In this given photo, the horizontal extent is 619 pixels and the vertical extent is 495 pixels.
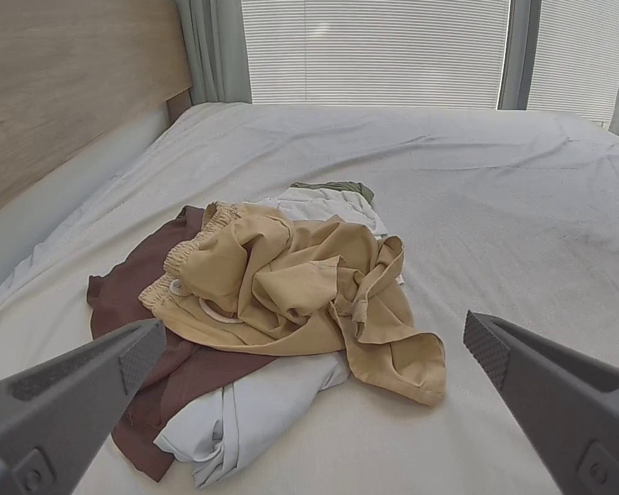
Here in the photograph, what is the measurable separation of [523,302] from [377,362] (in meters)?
0.255

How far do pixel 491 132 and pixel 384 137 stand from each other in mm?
423

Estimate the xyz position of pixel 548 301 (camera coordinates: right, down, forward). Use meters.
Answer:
(0.362, 0.101, 0.434)

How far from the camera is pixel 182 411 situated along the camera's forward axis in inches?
10.94

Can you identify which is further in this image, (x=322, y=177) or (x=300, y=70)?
(x=300, y=70)

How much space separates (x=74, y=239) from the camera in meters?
0.522

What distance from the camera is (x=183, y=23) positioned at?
1.054 m

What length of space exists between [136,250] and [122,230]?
141 millimetres

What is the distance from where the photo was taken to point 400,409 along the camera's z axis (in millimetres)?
338

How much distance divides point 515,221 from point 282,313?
1.726 feet

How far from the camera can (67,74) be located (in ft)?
1.772

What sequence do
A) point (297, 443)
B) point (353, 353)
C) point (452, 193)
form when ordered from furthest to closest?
point (452, 193)
point (353, 353)
point (297, 443)

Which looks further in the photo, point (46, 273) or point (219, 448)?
point (46, 273)

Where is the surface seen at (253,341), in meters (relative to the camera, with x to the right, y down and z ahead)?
(-0.058, 0.100, 0.343)

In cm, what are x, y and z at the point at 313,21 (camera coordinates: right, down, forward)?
(2.1, -100.2, 119.6)

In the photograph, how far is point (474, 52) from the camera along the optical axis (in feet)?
4.130

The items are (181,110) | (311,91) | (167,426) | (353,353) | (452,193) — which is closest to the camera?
(167,426)

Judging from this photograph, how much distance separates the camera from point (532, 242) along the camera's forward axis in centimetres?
53.8

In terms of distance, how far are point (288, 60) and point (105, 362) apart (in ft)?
4.982

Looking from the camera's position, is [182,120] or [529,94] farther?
[529,94]

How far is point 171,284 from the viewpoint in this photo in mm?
362

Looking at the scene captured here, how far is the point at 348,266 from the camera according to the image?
1.384 feet

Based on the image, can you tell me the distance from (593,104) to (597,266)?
1.545 metres
